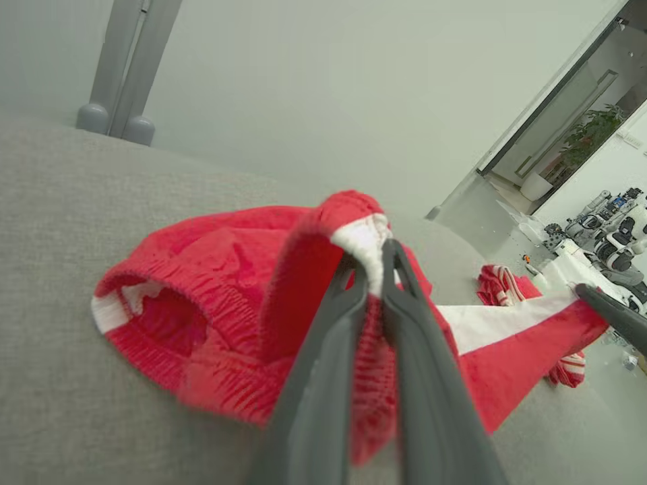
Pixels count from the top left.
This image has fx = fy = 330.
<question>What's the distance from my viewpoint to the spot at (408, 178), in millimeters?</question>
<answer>983 mm.</answer>
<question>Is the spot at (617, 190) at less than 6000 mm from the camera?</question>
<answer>Yes.</answer>
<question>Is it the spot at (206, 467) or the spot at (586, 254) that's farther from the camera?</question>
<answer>The spot at (586, 254).</answer>
